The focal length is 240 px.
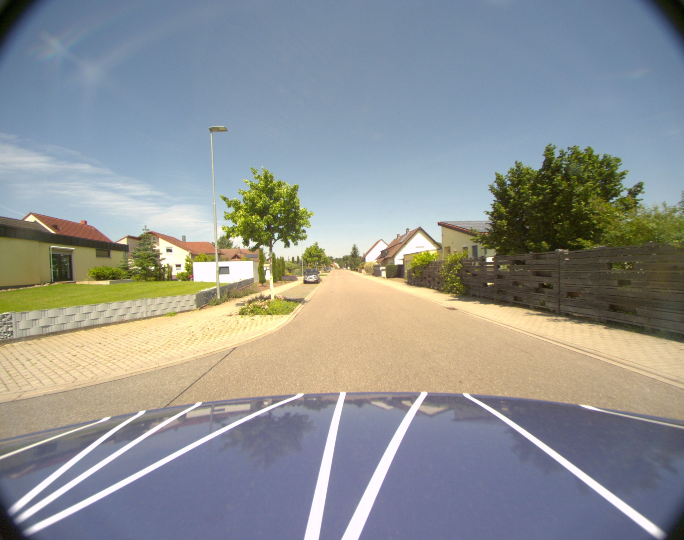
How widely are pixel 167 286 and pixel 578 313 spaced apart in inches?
876

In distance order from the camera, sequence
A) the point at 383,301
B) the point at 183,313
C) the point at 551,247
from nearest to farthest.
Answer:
the point at 551,247 → the point at 183,313 → the point at 383,301

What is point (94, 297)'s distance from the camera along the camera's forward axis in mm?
11969

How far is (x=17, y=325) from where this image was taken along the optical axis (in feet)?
18.7

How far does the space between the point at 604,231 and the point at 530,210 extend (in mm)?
1833

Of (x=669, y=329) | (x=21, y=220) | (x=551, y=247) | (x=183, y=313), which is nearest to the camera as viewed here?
(x=669, y=329)

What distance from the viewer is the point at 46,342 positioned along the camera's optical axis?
6.02m

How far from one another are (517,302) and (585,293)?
2603 mm

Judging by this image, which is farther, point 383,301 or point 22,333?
point 383,301

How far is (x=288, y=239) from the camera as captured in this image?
9441mm

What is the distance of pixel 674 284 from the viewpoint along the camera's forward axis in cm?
495

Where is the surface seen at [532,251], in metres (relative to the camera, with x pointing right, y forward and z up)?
(6.11, 7.77, 0.69)

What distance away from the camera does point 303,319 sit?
8.29 m

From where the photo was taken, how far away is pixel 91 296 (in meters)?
12.1

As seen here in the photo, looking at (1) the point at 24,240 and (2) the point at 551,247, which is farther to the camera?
(1) the point at 24,240

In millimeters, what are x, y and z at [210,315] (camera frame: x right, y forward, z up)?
(-4948, 8930, -1600)

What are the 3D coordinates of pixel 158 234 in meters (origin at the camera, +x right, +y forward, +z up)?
(-35.61, 46.27, 7.32)

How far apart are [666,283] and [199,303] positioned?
13.6m

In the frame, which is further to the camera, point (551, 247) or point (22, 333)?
point (551, 247)

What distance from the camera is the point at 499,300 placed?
30.9 ft

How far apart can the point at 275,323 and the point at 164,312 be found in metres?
4.06

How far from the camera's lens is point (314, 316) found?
8.78m

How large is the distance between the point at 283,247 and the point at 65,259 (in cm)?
1795
